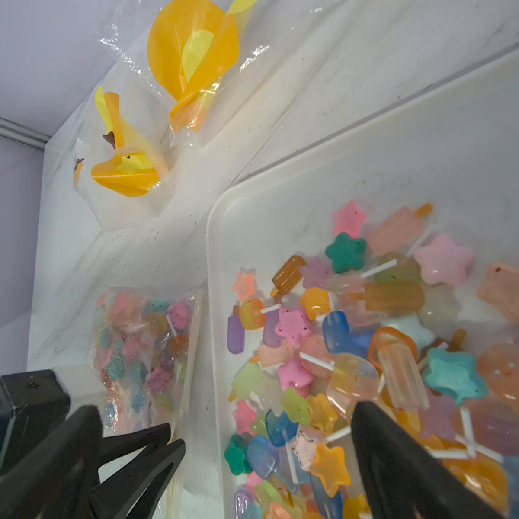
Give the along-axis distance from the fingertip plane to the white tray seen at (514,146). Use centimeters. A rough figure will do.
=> 8
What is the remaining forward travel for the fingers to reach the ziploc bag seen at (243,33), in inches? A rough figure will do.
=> 7
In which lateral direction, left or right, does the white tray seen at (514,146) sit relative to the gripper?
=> right
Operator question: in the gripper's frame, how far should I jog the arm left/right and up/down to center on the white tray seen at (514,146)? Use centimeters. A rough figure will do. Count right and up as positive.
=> [14, 7]
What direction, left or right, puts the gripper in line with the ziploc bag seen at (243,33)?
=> right
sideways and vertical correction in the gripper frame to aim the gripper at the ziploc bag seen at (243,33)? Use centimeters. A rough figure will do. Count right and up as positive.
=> [1, 13]
